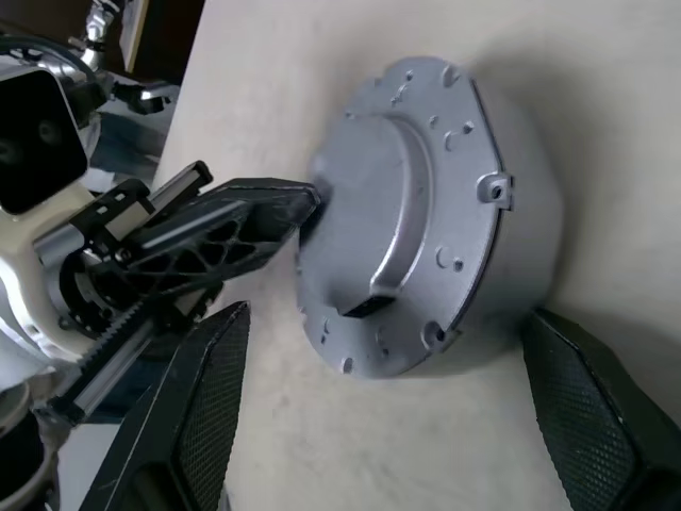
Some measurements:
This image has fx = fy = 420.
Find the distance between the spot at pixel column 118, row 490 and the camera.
The spot at pixel column 118, row 490 sits about 2.2 inches away.
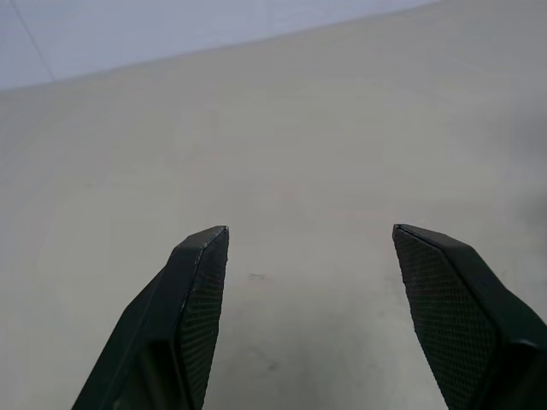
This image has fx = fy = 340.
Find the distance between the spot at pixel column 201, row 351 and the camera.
The spot at pixel column 201, row 351 sits about 2.8 inches away.
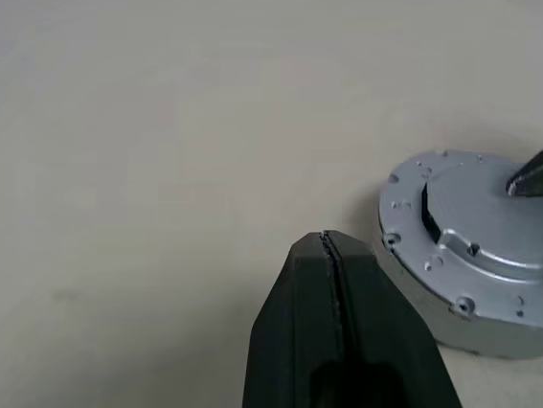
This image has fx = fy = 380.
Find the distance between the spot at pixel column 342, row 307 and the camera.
The spot at pixel column 342, row 307 sits about 2.5 inches away.
